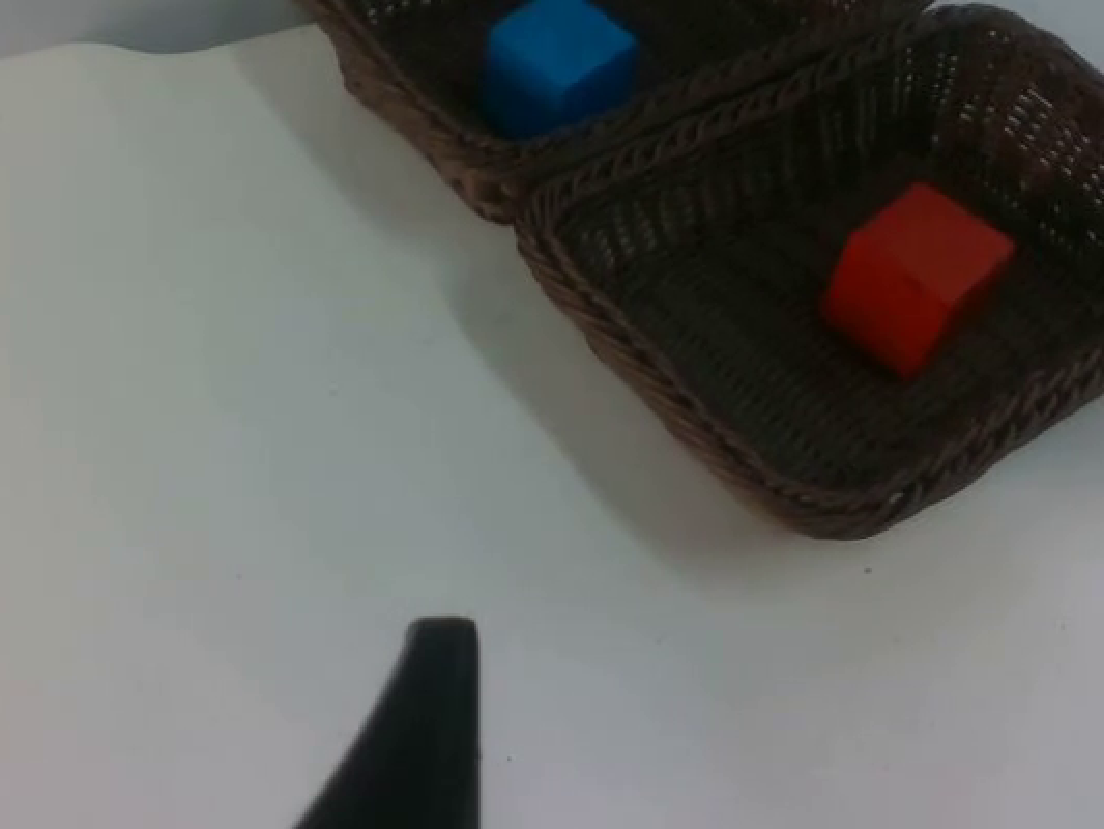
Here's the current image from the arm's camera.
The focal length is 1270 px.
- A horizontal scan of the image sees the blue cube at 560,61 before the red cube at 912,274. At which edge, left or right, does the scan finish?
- right
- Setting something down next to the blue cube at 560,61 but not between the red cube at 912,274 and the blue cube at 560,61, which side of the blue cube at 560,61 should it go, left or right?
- left
